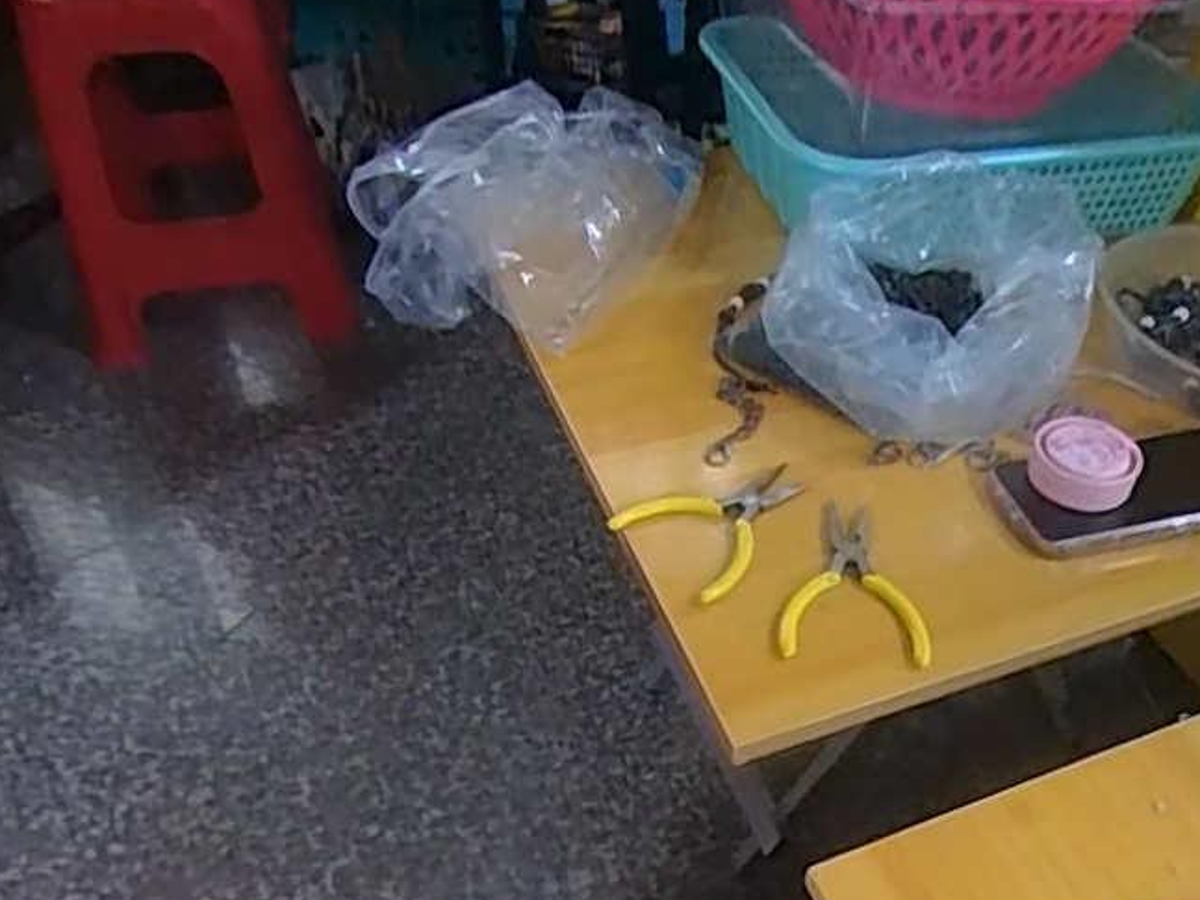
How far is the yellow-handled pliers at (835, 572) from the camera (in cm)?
57.6
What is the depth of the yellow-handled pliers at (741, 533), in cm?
61.1
